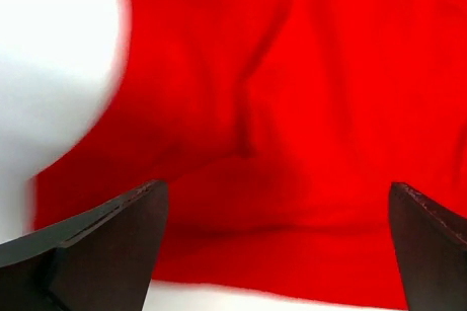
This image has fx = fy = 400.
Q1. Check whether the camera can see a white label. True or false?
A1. False.

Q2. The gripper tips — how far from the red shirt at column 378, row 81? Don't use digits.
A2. Five inches.

